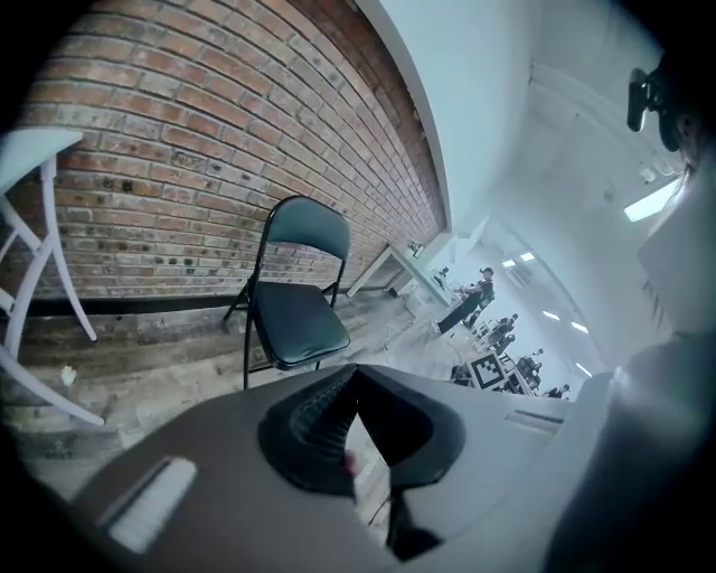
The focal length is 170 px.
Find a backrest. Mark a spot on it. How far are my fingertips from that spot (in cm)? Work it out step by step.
Where the fingertips would meet: pixel (370, 361), depth ~ 11.0 cm
Backrest: pixel (299, 219), depth ~ 57.6 cm
Forward = object depth - fingertip depth = 57.6 - 11.0 = 46.6 cm
Right of the fingertips ~ -22.7 cm
Down from the fingertips ~ -29.1 cm
Distance = sqrt(forward**2 + right**2 + down**2) = sqrt(46.6**2 + (-22.7)**2 + (-29.1)**2) = 59.4 cm
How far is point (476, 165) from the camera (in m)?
1.132
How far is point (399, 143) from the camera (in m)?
0.743
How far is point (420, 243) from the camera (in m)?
2.226
